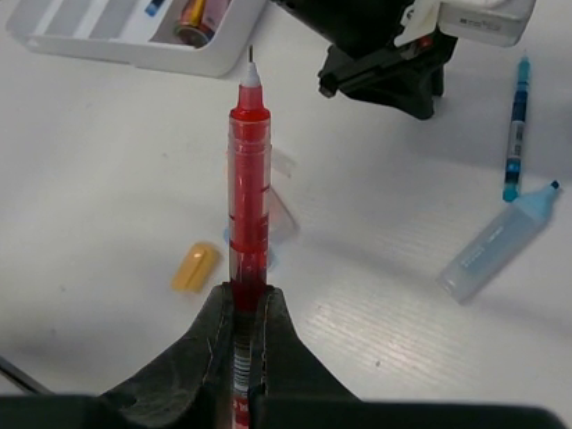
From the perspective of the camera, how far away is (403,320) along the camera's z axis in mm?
376

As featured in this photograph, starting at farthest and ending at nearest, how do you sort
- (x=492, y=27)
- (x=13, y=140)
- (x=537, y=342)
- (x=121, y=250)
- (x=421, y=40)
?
(x=13, y=140), (x=121, y=250), (x=537, y=342), (x=421, y=40), (x=492, y=27)

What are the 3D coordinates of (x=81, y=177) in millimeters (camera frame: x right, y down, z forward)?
(-212, -39, 559)

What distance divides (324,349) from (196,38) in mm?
319

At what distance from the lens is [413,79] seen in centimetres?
36.1

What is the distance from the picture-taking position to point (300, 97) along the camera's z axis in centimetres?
48.5

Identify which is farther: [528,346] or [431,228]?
[431,228]

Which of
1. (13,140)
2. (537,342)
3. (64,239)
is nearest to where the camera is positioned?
(537,342)

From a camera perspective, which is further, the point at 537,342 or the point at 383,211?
the point at 383,211

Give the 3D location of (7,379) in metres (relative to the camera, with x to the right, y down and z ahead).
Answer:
(-0.258, 0.153, 0.490)

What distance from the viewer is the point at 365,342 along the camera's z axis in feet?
1.247

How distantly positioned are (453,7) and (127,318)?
0.352 metres

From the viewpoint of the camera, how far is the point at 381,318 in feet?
1.253

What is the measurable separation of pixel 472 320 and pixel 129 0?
51.1 centimetres

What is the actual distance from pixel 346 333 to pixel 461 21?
0.711ft

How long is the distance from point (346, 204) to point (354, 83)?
0.098 metres

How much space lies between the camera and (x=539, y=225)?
0.360 metres

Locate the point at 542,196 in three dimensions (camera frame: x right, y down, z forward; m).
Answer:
(0.169, -0.012, 0.363)

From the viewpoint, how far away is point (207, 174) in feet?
1.622

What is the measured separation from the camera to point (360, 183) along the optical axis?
0.429 metres

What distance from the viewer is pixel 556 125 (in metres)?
0.387
